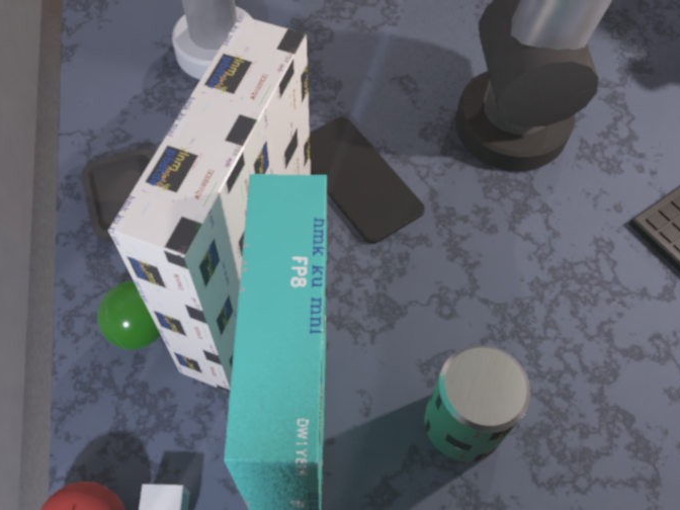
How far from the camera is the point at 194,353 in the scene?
650 mm

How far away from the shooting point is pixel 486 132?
83.0 cm

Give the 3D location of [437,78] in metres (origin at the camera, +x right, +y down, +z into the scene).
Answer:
(0.118, -0.215, 0.912)

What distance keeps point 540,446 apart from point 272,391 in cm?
37.5

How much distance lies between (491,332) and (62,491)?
1.398ft

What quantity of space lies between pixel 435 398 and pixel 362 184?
0.924ft

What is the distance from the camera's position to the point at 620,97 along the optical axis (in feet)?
2.956

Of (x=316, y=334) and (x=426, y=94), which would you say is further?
(x=426, y=94)

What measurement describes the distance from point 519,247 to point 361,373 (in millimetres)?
222

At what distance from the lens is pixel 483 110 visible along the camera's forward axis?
84.4 centimetres

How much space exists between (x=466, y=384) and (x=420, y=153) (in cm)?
33.1

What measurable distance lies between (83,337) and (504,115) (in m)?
0.484

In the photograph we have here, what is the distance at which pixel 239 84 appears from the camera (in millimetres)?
542

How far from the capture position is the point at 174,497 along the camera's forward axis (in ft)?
2.084

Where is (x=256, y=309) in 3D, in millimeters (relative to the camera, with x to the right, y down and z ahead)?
(-50, 32, 441)

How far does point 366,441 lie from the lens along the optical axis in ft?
2.291

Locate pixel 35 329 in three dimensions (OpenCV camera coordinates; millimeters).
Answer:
(-665, 163, 1599)

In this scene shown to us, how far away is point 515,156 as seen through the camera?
2.689 feet

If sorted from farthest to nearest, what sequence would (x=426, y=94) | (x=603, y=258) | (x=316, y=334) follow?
1. (x=426, y=94)
2. (x=603, y=258)
3. (x=316, y=334)

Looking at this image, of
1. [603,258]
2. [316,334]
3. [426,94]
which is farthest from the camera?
[426,94]

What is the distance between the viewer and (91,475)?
67.7 centimetres

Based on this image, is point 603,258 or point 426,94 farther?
point 426,94
